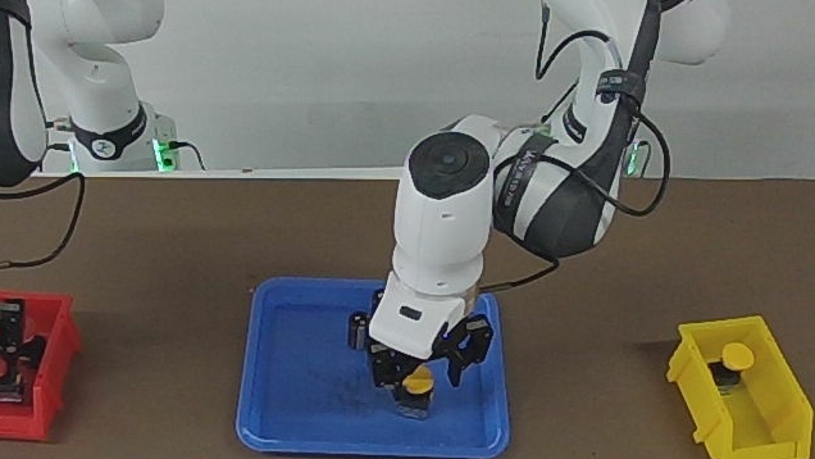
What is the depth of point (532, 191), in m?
0.708
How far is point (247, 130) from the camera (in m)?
1.943
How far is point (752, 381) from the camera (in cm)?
101.3
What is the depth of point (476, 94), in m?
1.891
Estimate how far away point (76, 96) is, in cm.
121.5
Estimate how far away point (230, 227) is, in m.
1.181
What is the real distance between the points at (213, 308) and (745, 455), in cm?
70.0
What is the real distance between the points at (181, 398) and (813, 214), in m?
0.994
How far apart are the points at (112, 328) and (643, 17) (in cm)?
74.6
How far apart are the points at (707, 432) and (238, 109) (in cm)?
135.0
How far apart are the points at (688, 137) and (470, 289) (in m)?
1.545
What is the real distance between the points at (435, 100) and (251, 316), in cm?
105.3
